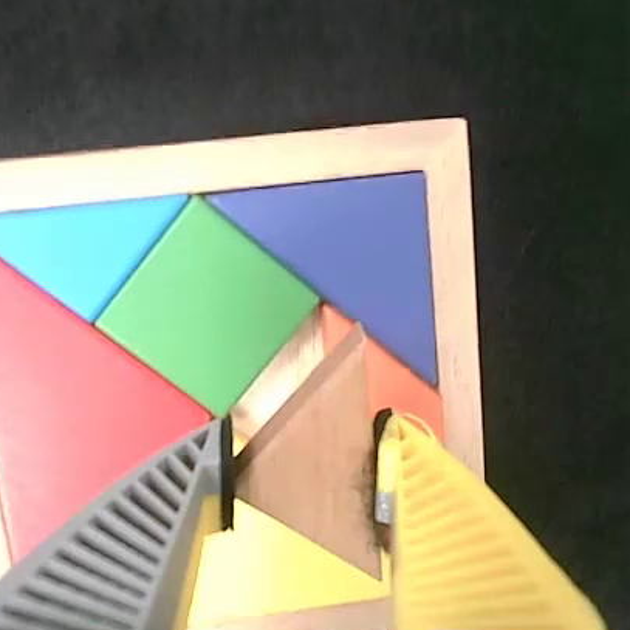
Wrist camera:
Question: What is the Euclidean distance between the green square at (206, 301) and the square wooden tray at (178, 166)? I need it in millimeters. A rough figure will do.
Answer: 30

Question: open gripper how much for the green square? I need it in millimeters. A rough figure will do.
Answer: 36

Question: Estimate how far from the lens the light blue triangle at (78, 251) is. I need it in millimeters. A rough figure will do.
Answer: 151

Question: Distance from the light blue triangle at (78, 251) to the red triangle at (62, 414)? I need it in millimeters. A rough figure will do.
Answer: 36

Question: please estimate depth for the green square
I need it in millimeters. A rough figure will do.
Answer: 157

